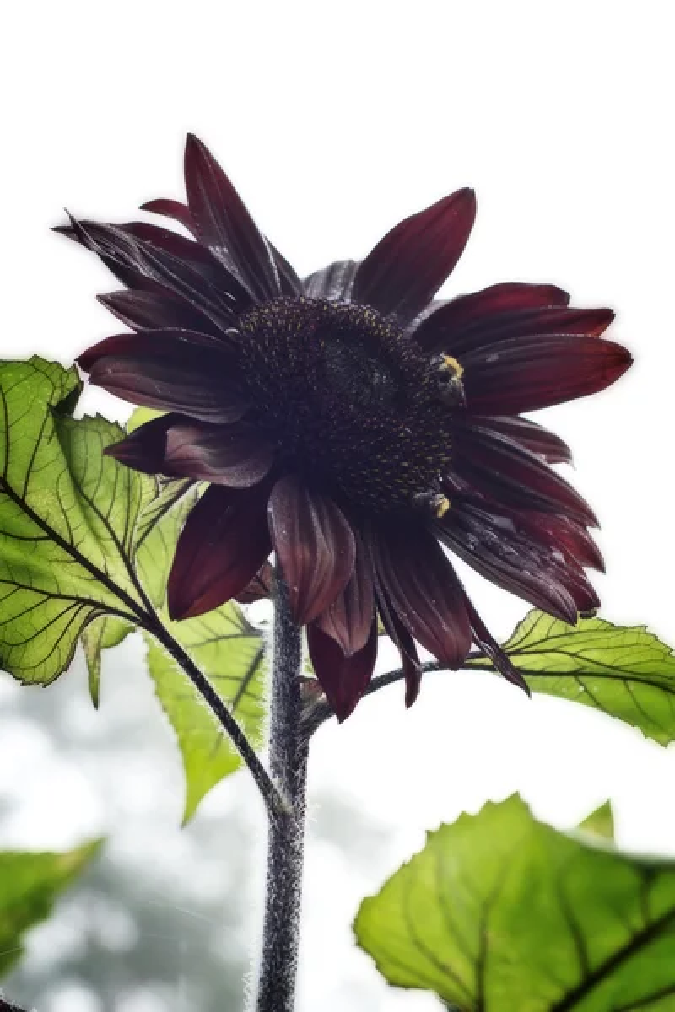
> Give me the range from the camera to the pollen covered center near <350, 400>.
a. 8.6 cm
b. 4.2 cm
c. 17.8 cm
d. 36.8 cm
d
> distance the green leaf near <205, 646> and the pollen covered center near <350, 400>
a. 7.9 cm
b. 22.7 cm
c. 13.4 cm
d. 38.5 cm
a
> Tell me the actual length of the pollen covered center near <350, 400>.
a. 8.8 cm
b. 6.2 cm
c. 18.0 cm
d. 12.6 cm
b
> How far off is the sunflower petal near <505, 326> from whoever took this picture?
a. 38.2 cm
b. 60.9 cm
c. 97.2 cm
a
